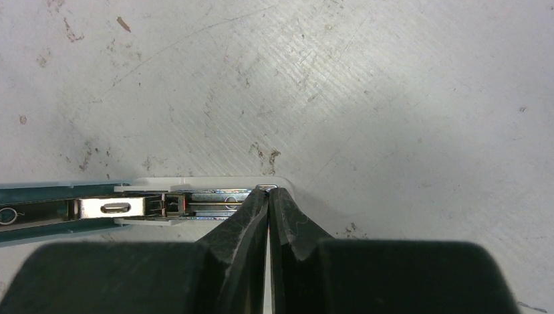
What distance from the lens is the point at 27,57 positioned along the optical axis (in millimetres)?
202

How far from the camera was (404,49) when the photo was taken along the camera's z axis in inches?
5.68

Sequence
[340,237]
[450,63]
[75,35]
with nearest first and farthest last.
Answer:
[450,63] < [340,237] < [75,35]

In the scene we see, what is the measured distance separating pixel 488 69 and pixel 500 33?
1.6cm

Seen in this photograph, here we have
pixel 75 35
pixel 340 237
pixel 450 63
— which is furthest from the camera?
pixel 75 35

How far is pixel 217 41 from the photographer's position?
16.7 cm

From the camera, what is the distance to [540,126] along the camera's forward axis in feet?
0.442

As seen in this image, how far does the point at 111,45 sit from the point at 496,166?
23.1 centimetres

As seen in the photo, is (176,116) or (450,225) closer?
(450,225)

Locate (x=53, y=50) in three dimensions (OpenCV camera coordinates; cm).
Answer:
(-15.3, -7.3, 19.5)

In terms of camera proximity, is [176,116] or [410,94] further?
[176,116]

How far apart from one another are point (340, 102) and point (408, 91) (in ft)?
0.111

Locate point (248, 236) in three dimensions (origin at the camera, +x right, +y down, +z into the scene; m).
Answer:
(-0.008, 0.023, 0.084)

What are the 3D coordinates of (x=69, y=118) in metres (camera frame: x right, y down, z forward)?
(-0.145, -0.027, 0.200)

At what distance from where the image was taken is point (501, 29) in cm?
13.4

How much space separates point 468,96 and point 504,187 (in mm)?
48

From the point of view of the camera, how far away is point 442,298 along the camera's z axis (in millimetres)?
30

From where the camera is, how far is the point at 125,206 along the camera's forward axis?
0.154 meters

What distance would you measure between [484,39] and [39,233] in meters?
0.232

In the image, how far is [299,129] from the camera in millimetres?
162

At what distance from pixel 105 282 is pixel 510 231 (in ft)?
0.582

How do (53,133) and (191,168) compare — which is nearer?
(191,168)

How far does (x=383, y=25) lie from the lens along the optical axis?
0.145m
